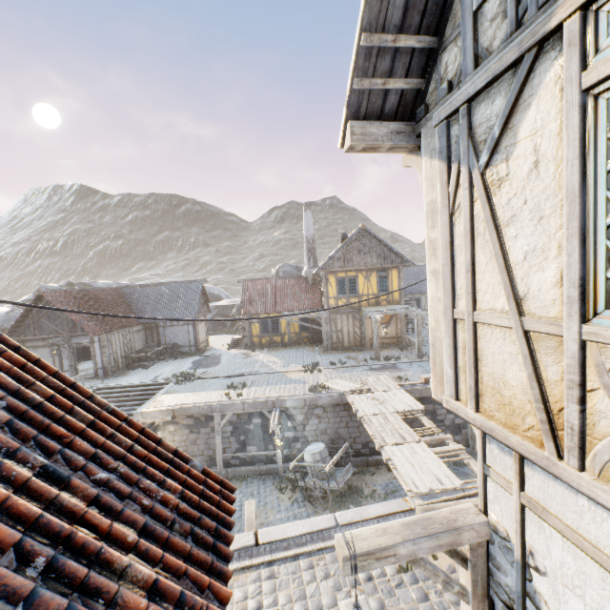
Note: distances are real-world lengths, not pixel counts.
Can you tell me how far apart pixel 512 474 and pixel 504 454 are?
6.5 inches

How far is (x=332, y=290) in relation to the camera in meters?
22.4

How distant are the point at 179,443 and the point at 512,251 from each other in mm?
15543

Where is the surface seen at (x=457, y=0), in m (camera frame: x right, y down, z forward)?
(1.39, -2.79, 2.79)

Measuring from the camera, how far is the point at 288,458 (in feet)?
46.3

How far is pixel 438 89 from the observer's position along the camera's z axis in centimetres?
306

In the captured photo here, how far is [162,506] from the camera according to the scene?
110 inches

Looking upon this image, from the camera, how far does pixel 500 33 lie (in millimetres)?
2381

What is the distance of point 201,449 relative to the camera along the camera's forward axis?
1414cm

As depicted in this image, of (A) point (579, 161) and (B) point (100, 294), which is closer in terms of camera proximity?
(A) point (579, 161)

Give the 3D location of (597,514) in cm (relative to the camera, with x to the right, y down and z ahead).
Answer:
(199, 143, 208)

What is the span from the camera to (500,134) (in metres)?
2.32

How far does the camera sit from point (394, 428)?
1023 cm

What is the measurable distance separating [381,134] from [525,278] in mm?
2246

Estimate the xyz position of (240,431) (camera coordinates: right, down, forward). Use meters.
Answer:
(-3.00, 5.89, 14.22)

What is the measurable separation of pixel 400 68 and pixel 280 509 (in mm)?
13609

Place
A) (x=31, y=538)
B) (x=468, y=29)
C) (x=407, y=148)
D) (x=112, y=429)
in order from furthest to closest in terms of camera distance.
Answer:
(x=407, y=148)
(x=112, y=429)
(x=468, y=29)
(x=31, y=538)

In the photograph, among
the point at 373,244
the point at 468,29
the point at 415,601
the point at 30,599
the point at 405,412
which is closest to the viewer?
the point at 30,599

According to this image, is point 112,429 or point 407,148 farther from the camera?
point 407,148

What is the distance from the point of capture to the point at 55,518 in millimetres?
2023

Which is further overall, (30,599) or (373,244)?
(373,244)

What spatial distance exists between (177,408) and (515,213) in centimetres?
1495

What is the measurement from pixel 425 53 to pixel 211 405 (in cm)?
1424
